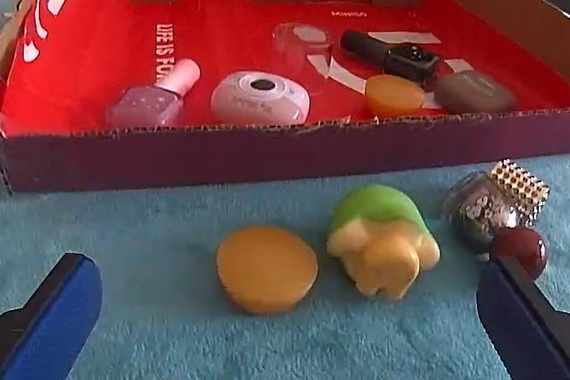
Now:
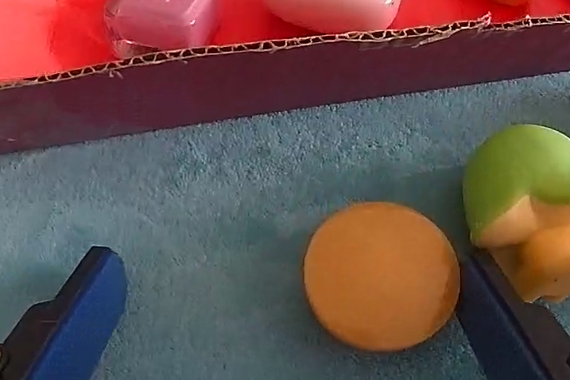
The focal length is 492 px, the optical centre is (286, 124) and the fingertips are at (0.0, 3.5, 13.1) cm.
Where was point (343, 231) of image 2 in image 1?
[241, 239]
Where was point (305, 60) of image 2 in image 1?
[229, 142]
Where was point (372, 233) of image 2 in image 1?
[260, 241]
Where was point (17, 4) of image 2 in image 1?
[46, 99]
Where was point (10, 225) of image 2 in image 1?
[30, 232]
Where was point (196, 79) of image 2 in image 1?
[163, 153]
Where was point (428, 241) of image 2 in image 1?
[297, 248]
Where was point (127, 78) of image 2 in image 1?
[122, 143]
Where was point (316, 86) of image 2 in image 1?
[237, 164]
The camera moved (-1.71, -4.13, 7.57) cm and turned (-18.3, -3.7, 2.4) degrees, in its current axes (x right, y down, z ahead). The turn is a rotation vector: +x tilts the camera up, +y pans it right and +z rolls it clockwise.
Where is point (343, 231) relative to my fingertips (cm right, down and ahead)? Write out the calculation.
Match in image 1: (241, 239)
Lens distortion: small
Corrected for the turn = (241, 239) rotated by (18.3, 3.7, -2.4) degrees = (275, 81)
Shift in y = 81 - 231 = -150 px
Pixels from centre = 81 - 124 = -43 px
Depth = (focal length * move down - pixels from centre * move ahead) / shift = (492 * (-4.13) - (-43) * 7.57) / (-150) = (-2031.96 - (-325.51)) / (-150) = -1706.45 / (-150) = 11.4 cm
Right of the camera = (x - centre x) * depth / focal length = (343 - 286) * 11.4 / 492 = 1.3 cm
Down from the camera = (y - centre y) * depth / focal length = (231 - 124) * 11.4 / 492 = 2.5 cm
Offset = (right, down, depth) - fingertips = (1.3, 2.5, 11.4) - (0.0, 3.5, 13.1) = (1.3, -1.0, -1.7) cm
Would the fingertips close on that exact spot? maybe
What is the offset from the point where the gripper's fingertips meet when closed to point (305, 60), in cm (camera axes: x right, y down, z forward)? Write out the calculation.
Match in image 1: (229, 142)
Lens distortion: small
Corrected for the turn = (229, 142) rotated by (18.3, 3.7, -2.4) degrees = (257, -17)
Shift in y = -17 - 60 = -77 px
Pixels from centre = -17 - 124 = -141 px
Depth = (focal length * move down - pixels from centre * move ahead) / shift = (492 * (-4.13) - (-141) * 7.57) / (-77) = (-2031.96 - (-1067.37)) / (-77) = -964.59 / (-77) = 12.5 cm
Right of the camera = (x - centre x) * depth / focal length = (305 - 286) * 12.5 / 492 = 0.5 cm
Down from the camera = (y - centre y) * depth / focal length = (60 - 124) * 12.5 / 492 = -1.6 cm
Offset = (right, down, depth) - fingertips = (0.5, -1.6, 12.5) - (0.0, 3.5, 13.1) = (0.5, -5.1, -0.6) cm
Would the fingertips close on that exact spot? no
